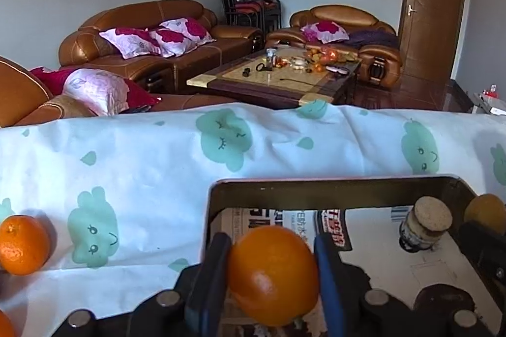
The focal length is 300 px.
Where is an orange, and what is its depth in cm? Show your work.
Location: (273, 271)
Edges: (233, 296), (311, 252)
Apparent span = √((311 - 233)² + (296 - 252)²) = 90 px
True span ≈ 3.2 cm
Depth = focal length × true span / apparent span = 300 × 3.2 / 90 = 10.7 cm
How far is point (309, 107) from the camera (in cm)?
30.0
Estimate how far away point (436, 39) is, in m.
3.555
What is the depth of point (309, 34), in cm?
326.8
